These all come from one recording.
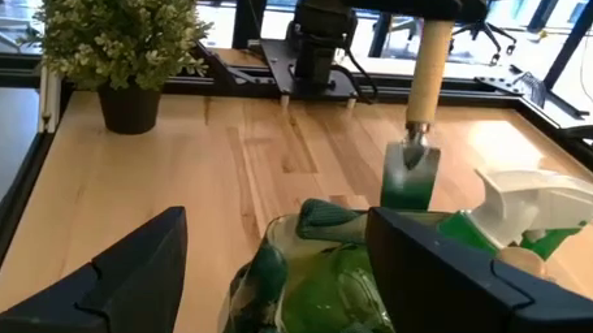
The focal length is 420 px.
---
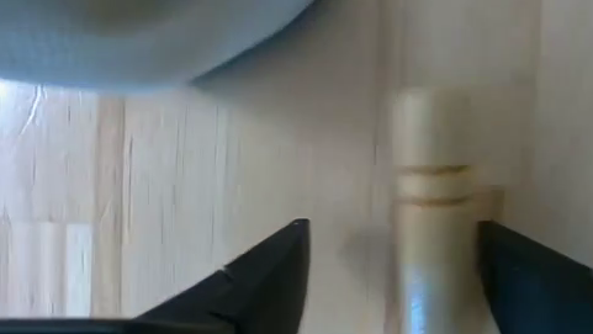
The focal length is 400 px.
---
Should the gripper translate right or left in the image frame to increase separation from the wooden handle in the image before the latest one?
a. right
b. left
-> b.
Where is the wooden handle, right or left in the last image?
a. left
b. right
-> b.
